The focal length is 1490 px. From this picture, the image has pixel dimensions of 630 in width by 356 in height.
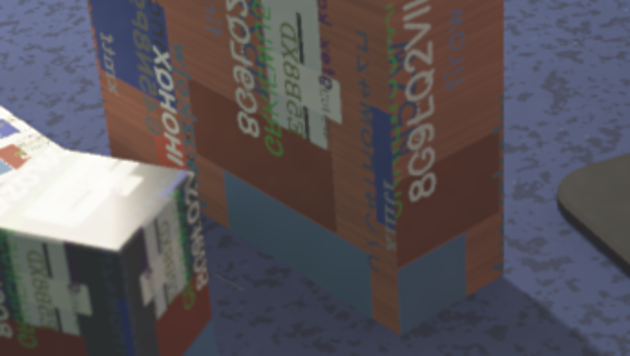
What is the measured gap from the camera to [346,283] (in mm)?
608

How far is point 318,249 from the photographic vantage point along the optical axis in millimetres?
614

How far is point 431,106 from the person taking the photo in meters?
0.554

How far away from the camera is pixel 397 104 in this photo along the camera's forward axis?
54.1cm

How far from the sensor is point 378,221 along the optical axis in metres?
0.573

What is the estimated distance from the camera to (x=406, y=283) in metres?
0.582

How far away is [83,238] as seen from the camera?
0.332 meters

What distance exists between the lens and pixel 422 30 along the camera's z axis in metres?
0.535
